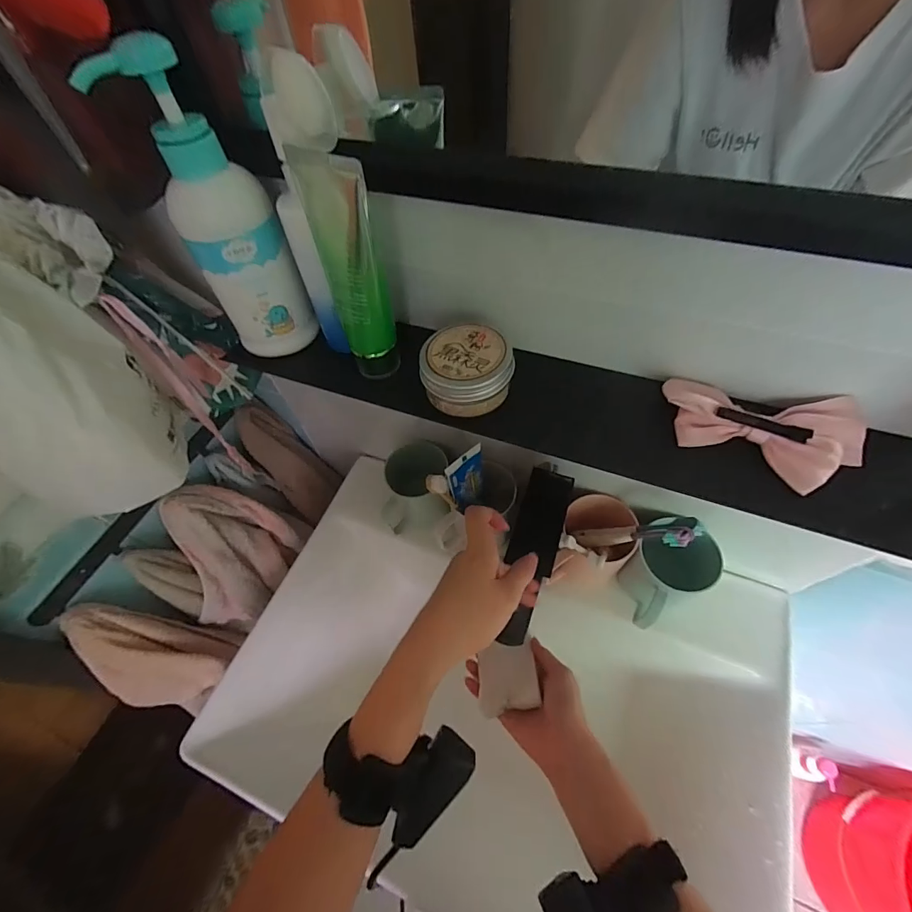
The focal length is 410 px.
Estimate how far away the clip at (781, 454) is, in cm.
27.5
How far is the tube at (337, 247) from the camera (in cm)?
29.2
